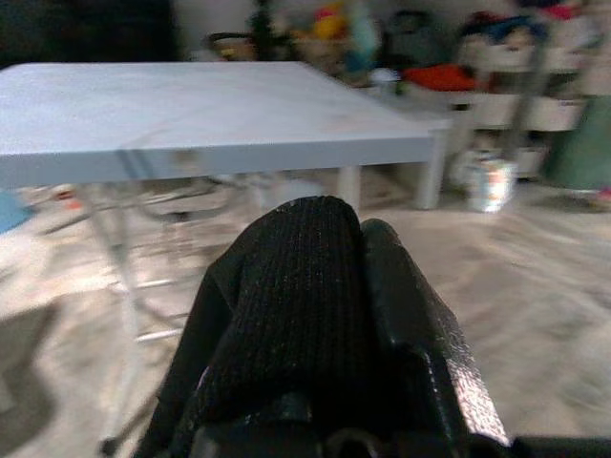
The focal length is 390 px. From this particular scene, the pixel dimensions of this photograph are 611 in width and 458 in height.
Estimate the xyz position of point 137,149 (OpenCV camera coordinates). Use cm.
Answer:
(-19.7, -8.8, 45.3)

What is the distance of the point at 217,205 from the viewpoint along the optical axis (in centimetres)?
96.6

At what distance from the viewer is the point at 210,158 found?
1.582 ft

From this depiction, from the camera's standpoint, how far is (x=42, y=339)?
1095 mm

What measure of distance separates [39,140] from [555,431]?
114.5cm

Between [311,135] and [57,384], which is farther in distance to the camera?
[57,384]

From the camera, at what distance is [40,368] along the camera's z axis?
1012 millimetres

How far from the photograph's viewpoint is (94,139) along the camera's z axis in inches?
17.99

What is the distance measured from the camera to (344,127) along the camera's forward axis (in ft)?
1.82

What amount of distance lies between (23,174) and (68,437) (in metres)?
0.72

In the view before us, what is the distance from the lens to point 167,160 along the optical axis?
46.6cm

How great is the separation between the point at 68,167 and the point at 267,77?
1.834 ft

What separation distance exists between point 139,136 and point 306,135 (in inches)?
8.22

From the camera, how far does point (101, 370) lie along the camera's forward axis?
1.01 m

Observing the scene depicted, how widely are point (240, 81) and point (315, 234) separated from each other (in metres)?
0.84

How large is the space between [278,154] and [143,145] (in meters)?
0.16

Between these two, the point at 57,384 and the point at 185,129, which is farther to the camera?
the point at 57,384

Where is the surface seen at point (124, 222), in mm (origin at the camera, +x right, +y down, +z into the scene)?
(-424, -3, 903)

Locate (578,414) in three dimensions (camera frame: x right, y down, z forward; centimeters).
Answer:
(65.8, 46.2, 94.1)

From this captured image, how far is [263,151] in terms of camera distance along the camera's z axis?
0.50 metres

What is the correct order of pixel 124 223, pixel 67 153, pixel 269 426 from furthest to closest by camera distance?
1. pixel 124 223
2. pixel 67 153
3. pixel 269 426

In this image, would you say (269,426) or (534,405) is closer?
(269,426)

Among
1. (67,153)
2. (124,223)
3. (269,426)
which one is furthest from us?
(124,223)
